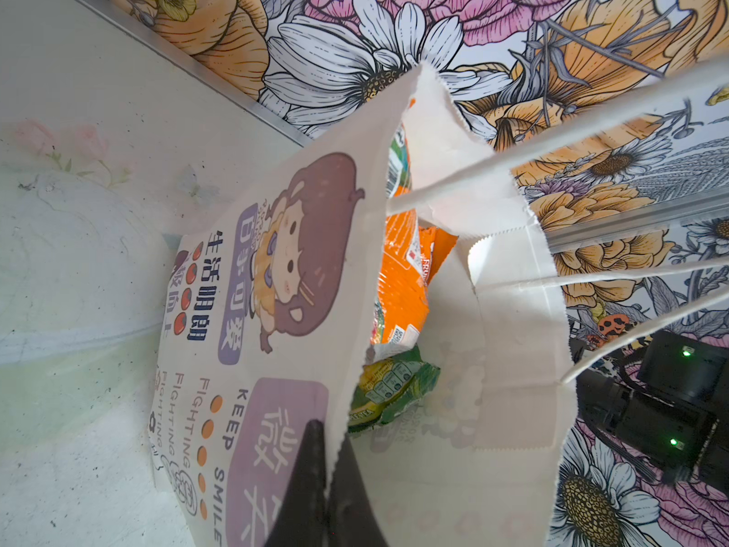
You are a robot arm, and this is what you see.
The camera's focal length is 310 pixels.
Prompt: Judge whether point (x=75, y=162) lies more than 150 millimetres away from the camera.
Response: Yes

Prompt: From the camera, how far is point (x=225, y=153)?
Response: 342 millimetres or so.

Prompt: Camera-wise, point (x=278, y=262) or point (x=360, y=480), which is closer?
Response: Closer: point (x=360, y=480)

